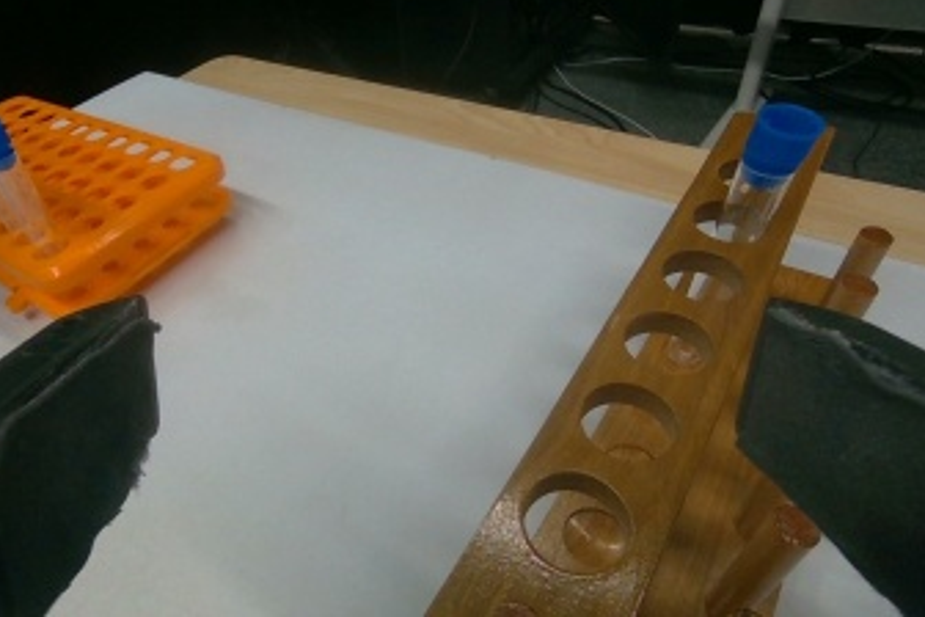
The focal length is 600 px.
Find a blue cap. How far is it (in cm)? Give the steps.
Position in the image: (788, 128)
Edge pixels: (754, 130), (801, 159)
Apparent span = sqrt((801 - 754)**2 + (159 - 130)**2) = 55 px
Actual span ~ 1.4 cm
Depth = focal length * actual span / apparent span = 600 * 1.4 / 55 = 15.3 cm
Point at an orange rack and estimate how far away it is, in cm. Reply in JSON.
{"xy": [136, 196], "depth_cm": 33.2}
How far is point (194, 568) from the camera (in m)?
0.221
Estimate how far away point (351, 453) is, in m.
0.249
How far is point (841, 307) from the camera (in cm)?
18.7
